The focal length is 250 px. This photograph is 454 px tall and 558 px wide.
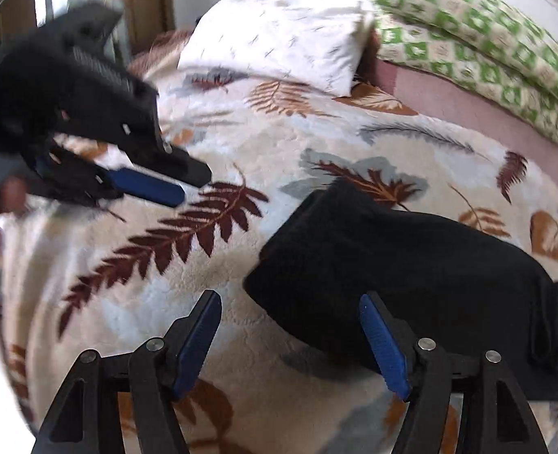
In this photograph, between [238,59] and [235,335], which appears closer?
[235,335]

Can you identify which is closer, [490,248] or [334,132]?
[490,248]

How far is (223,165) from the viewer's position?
25.4 cm

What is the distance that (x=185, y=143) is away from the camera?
28.4 cm

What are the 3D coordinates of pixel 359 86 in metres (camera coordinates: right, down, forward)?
(0.152, -0.271, 0.411)

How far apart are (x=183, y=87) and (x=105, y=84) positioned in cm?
45.5

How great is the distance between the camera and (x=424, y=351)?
66 millimetres

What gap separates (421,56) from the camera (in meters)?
0.312

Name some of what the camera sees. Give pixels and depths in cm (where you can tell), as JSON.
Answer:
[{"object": "blanket", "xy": [242, 144], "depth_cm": 28.1}, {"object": "folded pants", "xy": [413, 275]}]

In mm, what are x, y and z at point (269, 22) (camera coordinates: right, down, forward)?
(-22, -389, 360)

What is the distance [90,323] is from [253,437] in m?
0.138

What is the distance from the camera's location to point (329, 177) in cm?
25.2

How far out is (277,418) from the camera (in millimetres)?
114

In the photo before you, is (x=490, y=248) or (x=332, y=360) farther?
(x=490, y=248)

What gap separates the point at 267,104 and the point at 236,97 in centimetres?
6.5

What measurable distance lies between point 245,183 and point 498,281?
245 millimetres

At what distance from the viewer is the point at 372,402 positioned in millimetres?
119

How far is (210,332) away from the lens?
0.326 ft
